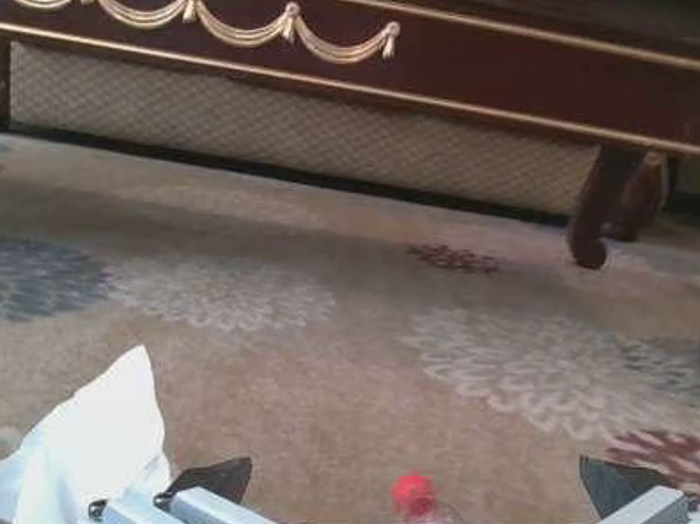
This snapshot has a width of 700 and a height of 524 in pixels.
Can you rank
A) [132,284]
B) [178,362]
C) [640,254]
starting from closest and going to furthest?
1. [178,362]
2. [132,284]
3. [640,254]

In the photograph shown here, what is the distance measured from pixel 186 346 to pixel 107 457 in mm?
381

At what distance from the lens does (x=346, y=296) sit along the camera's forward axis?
3.522 ft

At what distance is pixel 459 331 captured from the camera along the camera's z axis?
996 millimetres

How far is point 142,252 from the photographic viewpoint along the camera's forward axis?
44.82 inches

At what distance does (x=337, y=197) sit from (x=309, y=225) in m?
0.396

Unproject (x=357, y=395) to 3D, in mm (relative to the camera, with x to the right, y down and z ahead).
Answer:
(8, 146, 750)

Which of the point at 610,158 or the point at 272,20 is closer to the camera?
the point at 272,20

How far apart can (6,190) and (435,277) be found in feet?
2.778

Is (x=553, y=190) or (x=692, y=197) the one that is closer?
(x=553, y=190)

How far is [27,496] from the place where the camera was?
1.423 feet

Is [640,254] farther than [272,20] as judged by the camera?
Yes

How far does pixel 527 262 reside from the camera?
1.514 metres

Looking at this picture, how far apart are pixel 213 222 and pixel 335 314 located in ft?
1.659

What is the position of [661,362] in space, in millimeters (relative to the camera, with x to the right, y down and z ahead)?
(467, 150, 1011)

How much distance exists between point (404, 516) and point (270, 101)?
1535 mm

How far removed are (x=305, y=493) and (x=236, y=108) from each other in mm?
1518

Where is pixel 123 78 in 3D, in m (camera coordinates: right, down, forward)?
(-0.603, -0.486, 1.915)

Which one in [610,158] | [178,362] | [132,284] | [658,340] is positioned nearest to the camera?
[178,362]

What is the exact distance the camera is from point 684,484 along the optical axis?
66.3 cm

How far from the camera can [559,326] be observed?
1098mm

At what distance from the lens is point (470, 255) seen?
1484 millimetres

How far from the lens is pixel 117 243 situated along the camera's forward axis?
3.811 feet
